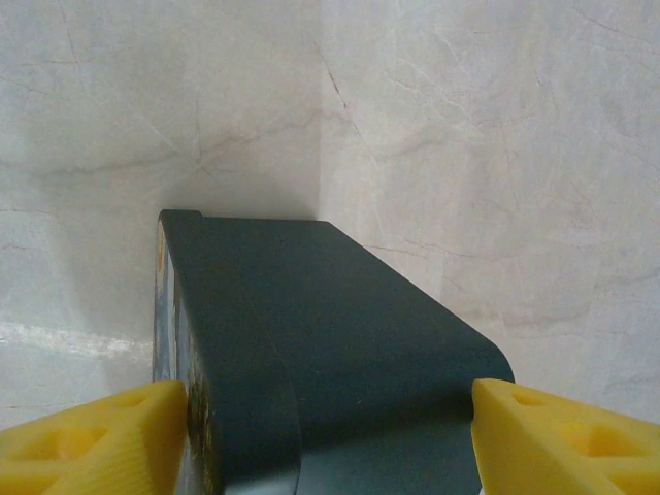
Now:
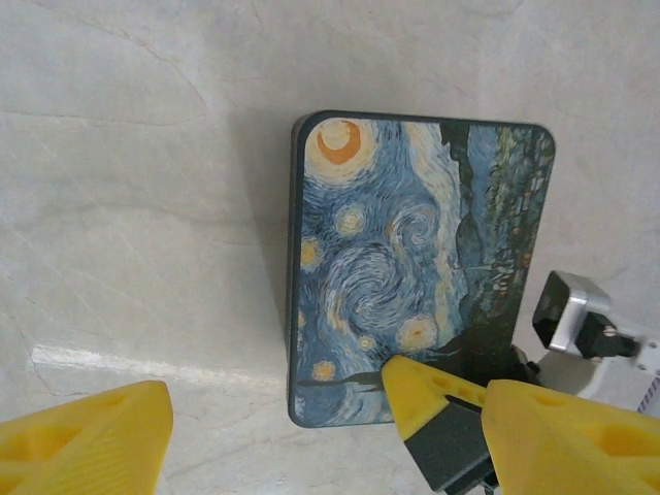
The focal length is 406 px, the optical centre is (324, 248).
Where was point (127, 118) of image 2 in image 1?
out of view
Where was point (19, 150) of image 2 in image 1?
out of view
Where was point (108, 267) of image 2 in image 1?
out of view
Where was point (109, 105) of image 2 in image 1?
out of view
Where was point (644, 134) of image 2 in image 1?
out of view
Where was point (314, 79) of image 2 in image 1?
out of view
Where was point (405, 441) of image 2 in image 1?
moved
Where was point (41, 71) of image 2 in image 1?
out of view
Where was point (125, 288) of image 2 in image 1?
out of view
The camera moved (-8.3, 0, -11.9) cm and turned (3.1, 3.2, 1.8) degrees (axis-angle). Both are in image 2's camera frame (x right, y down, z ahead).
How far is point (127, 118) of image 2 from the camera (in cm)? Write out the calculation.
Same point in image 1: out of view, so can't triangulate
Depth ~ 21.0 cm
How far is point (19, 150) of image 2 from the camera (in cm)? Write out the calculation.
Same point in image 1: out of view, so can't triangulate
Depth ~ 19.4 cm
